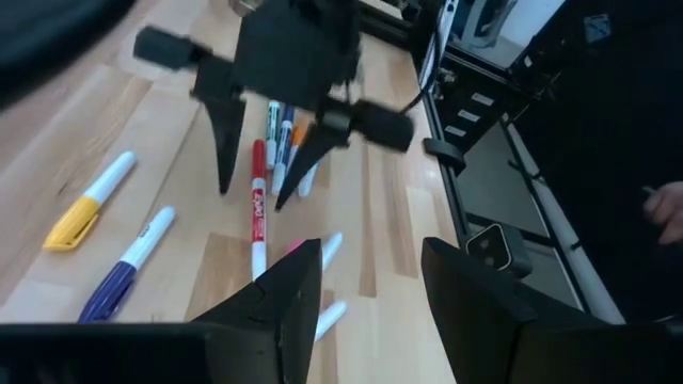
What distance is pixel x=604, y=277 from the camera at?

1.801 m.

Can you estimate how far pixel x=428, y=266 is from pixel x=636, y=136?

2.298 m.

Work out how far pixel x=225, y=308 is from pixel x=292, y=315.

0.013 m.

Need to know if pixel x=636, y=136 is further from the camera than pixel x=127, y=206. Answer yes or no.

Yes.

Distance from camera: which is greater, pixel x=428, y=266 or pixel x=165, y=211?

Pixel x=165, y=211.

how far between pixel x=127, y=206 and pixel x=604, y=277

2.225 m.

Please report the distance between the lens and pixel x=292, y=315.

0.068 m.

